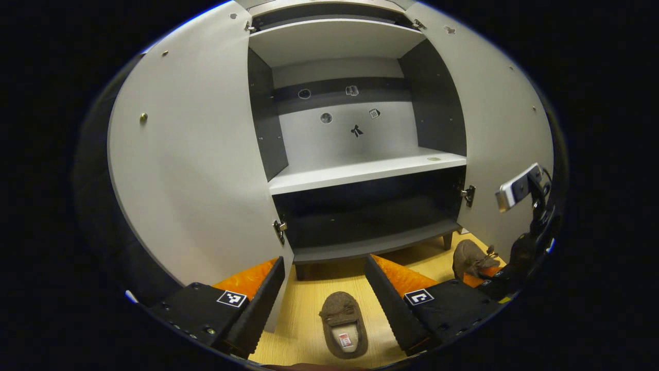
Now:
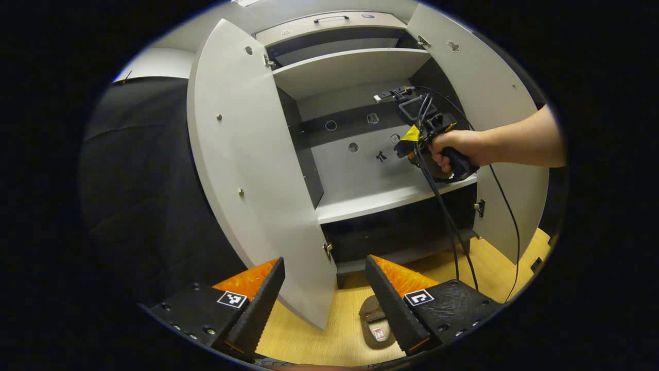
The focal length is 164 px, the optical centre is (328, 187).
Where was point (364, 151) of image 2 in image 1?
[338, 123]
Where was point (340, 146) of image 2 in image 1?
[311, 115]
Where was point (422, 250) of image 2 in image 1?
[398, 240]
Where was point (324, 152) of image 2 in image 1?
[293, 120]
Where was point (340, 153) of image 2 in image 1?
[310, 123]
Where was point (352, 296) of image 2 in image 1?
[314, 291]
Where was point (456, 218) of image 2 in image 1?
[438, 206]
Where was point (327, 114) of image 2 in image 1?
[302, 83]
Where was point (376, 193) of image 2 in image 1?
[345, 167]
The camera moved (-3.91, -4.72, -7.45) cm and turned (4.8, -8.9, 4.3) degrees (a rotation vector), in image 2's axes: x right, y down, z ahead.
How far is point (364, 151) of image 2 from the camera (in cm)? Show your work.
Match in image 1: (338, 123)
Lens distortion: too large to triangulate
Depth by eye ≈ 59.6 cm
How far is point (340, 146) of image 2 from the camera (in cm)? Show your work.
Match in image 1: (311, 115)
Lens distortion: too large to triangulate
Depth by eye ≈ 59.9 cm
